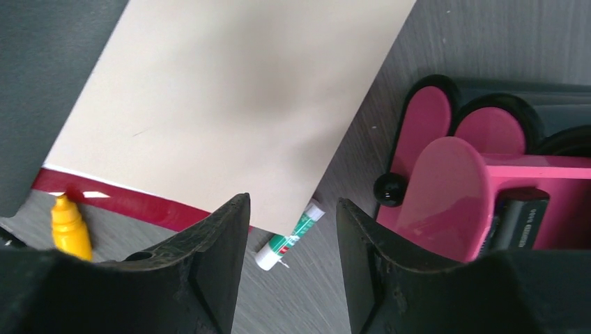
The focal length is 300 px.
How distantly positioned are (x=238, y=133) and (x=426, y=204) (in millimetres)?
133

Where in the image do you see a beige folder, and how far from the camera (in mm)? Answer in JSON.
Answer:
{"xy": [229, 104], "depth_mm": 206}

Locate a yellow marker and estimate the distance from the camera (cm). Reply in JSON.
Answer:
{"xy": [70, 226], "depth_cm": 21.6}

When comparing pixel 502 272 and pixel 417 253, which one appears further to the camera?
pixel 417 253

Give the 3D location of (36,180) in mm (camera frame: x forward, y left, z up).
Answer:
(209, 183, -9)

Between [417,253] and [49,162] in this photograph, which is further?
[49,162]

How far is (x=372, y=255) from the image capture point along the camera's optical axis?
0.077 m

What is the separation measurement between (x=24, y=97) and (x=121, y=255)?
0.143 meters

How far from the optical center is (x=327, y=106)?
0.694ft

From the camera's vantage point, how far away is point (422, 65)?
0.256m

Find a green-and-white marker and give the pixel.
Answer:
[290,237]

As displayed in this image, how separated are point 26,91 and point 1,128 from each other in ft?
0.098

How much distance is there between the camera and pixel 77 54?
175 mm

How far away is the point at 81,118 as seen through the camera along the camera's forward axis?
194 mm

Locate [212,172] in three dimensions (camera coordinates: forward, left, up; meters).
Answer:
(0.228, 0.064, -0.004)

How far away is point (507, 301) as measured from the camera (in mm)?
33

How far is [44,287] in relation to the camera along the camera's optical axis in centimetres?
3.4

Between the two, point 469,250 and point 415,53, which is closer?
point 469,250

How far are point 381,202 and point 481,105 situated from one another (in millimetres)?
108

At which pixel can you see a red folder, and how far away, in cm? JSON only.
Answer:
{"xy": [139, 202], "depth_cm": 23.4}

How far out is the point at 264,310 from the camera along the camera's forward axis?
344 millimetres
